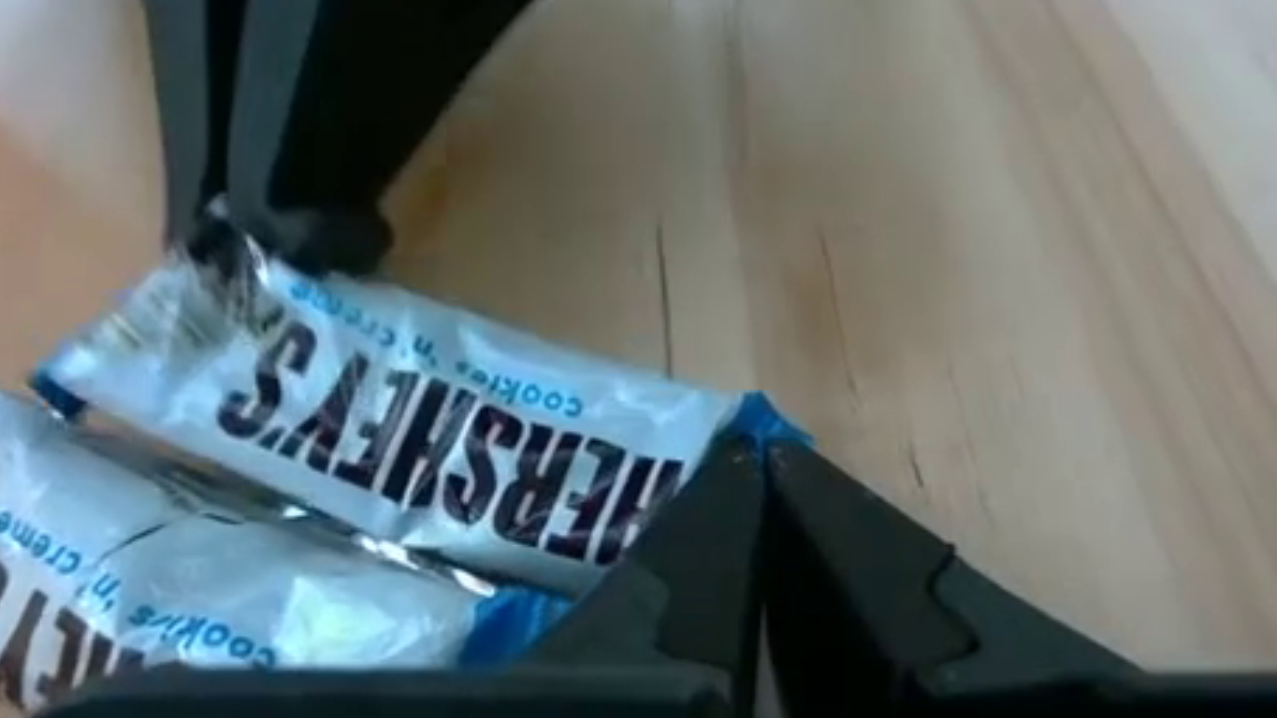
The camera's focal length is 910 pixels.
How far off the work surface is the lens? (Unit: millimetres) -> about 99 mm
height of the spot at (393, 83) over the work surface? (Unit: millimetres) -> about 26 mm
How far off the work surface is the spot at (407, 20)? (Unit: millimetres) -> about 31 mm
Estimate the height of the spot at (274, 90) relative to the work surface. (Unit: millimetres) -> about 32 mm
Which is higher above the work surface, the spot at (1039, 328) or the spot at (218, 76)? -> the spot at (218, 76)
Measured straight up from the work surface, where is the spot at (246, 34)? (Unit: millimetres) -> about 34 mm
